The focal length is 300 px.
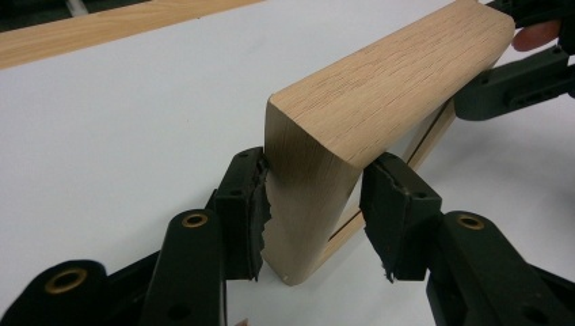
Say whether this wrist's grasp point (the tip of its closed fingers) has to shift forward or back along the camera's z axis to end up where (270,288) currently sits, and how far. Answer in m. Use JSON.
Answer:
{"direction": "forward", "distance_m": 0.056}

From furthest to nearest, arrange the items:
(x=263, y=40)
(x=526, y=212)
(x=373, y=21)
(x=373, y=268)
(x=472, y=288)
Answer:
(x=373, y=21) > (x=263, y=40) > (x=526, y=212) > (x=373, y=268) > (x=472, y=288)

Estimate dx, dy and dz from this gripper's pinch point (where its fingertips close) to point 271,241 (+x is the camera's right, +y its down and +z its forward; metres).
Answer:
(-0.018, 0.038, 0.039)

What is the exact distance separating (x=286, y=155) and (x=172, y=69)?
221mm

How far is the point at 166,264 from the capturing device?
0.056 m

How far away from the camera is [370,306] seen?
167 millimetres

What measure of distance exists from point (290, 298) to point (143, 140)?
153 mm

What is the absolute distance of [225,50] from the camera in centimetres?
29.2

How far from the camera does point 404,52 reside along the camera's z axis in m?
0.102

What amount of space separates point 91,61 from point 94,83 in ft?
0.104

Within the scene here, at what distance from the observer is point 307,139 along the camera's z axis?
0.080 m

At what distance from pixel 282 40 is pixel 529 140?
252 mm

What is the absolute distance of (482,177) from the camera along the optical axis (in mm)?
230

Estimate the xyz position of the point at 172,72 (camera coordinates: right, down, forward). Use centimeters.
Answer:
(-10.4, -8.2, 26.6)

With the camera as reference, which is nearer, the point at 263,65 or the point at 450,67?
the point at 450,67

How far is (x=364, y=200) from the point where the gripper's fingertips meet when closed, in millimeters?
26

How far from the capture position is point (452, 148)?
0.245 m

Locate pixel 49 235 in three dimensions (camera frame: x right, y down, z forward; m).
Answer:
(-0.141, 0.043, 0.172)

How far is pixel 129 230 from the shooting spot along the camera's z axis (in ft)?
0.586

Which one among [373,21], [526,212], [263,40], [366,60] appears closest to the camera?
[366,60]

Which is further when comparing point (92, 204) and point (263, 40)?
point (263, 40)

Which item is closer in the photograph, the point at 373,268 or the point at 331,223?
the point at 331,223

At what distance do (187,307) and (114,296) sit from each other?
23 millimetres

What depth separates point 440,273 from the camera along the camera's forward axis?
0.066 meters

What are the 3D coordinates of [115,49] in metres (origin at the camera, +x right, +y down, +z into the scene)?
(-0.162, -0.107, 0.276)

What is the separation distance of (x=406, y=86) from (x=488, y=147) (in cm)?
20.7

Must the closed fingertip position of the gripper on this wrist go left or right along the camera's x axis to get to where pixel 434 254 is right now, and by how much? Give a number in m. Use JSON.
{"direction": "right", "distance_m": 0.025}
